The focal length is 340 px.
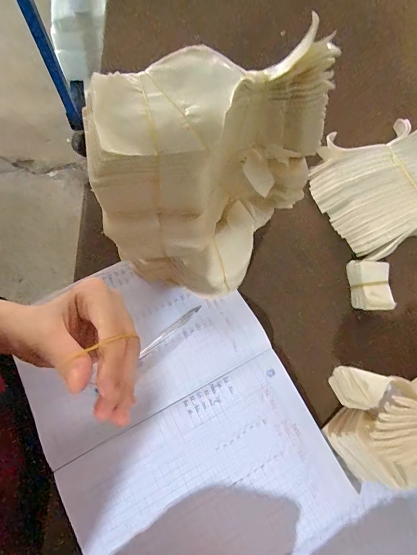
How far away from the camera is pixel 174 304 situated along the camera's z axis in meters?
0.39

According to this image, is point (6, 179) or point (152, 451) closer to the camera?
point (152, 451)

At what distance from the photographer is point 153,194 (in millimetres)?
258

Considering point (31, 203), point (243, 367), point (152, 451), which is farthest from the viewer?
point (31, 203)

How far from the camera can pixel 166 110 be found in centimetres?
23.7

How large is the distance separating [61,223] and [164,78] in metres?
1.09

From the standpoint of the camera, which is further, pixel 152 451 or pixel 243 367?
pixel 243 367

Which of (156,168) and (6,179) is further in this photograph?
(6,179)

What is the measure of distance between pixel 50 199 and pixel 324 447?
3.835 feet

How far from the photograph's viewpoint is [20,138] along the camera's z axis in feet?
3.84

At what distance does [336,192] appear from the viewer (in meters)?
0.42

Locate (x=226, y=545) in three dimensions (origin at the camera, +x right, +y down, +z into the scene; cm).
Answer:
(1.7, 24.8, 31.1)

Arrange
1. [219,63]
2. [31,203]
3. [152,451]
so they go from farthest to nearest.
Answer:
1. [31,203]
2. [152,451]
3. [219,63]

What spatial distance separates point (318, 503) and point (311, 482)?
1.8 centimetres

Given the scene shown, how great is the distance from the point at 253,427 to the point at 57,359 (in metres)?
0.23

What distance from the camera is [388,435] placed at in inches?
11.12

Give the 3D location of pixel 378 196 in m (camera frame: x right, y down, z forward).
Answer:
(0.202, -0.097, 0.401)

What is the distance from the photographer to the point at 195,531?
1.039 feet

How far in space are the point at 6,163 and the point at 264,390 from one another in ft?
4.06

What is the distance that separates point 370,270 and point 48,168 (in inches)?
45.92

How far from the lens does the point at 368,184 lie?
0.41 m

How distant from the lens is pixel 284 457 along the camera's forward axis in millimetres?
344

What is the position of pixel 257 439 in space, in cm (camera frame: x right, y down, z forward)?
(5.0, 16.7, 34.7)
